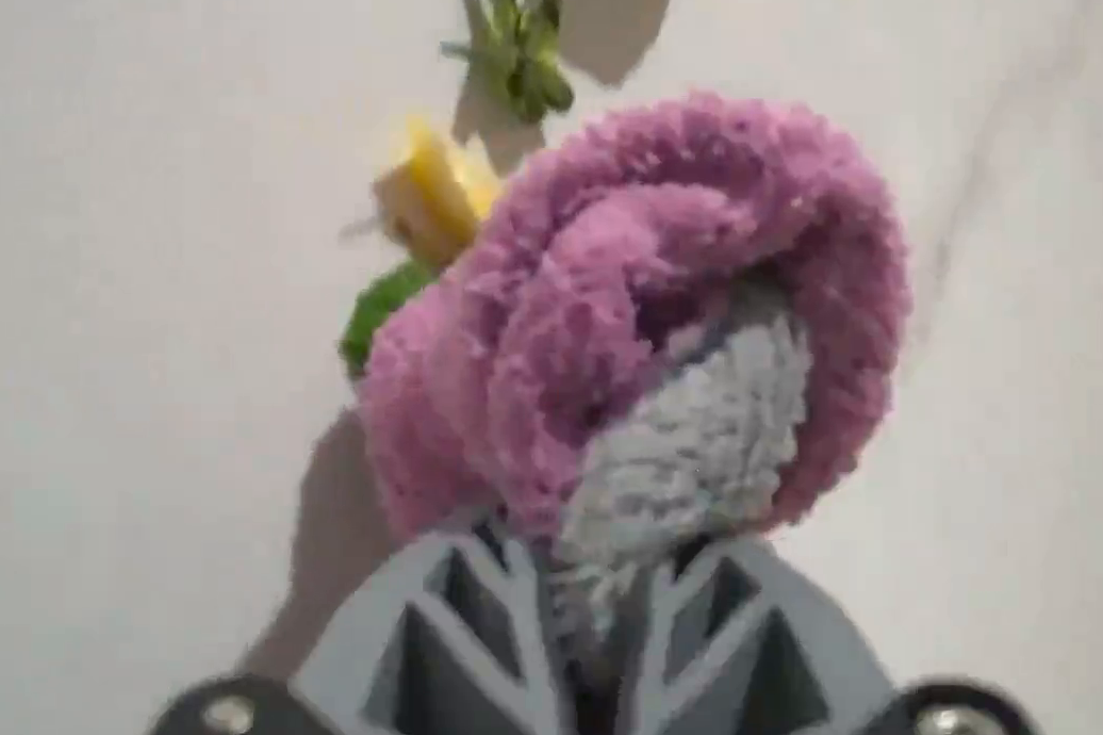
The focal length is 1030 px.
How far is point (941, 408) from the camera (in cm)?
28.9
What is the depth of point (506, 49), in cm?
17.2
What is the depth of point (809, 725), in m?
0.076
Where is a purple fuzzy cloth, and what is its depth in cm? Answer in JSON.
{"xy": [612, 251], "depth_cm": 10.0}
